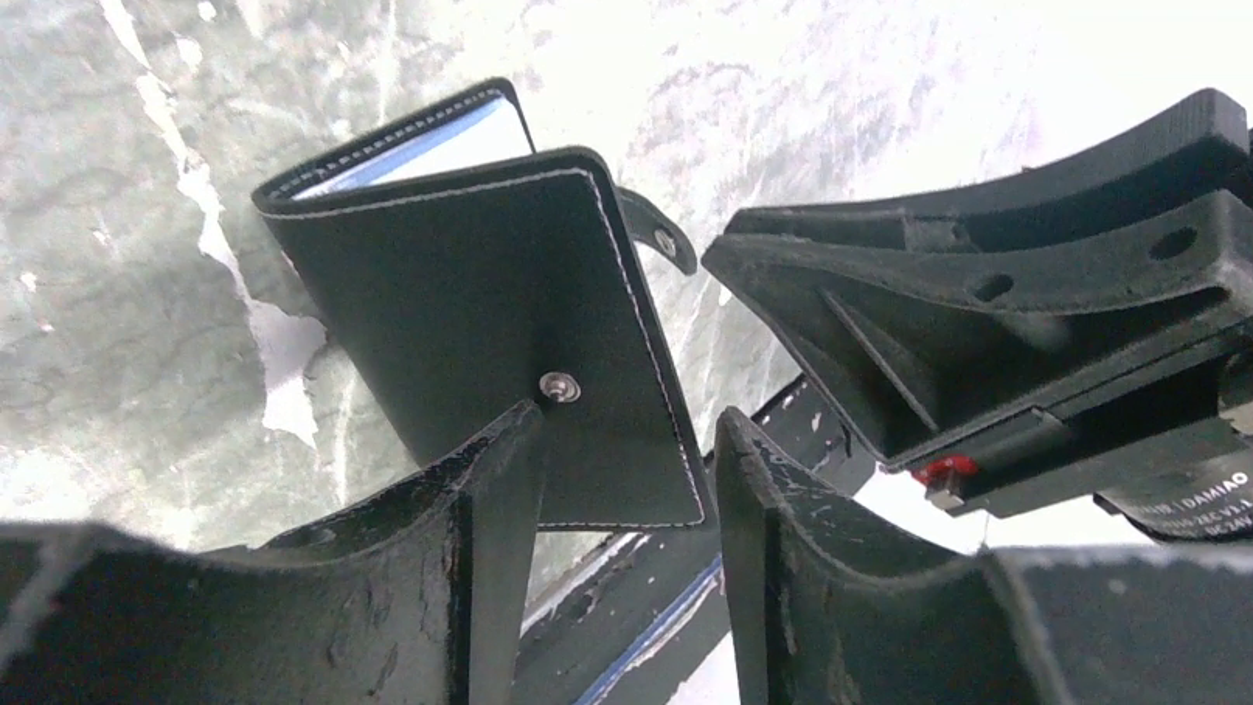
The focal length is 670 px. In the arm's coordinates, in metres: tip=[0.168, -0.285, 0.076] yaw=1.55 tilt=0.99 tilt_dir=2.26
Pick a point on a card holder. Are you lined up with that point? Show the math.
Card holder: pixel (468, 266)
Where the gripper would land if it went straight down: (629, 415)
Error right in the image ≈ -0.027 m
Error up in the image ≈ 0.035 m
Image right, in the arm's axes = (cos(yaw), sin(yaw)) = (cos(1.55), sin(1.55)) = (0.021, 1.000)
Image up, in the arm's axes = (-sin(yaw), cos(yaw)) = (-1.000, 0.021)
Move = error right * image right + error up * image up = -0.027 * (0.021, 1.000) + 0.035 * (-1.000, 0.021) = (-0.036, -0.026) m
New position = tip + move = (0.168, -0.285) + (-0.036, -0.026) = (0.132, -0.311) m
Distance to move = sqrt((-0.036)^2 + (-0.026)^2) = 0.044 m
Lined up (within 0.02 m)? 0.044 >= 0.02, so no
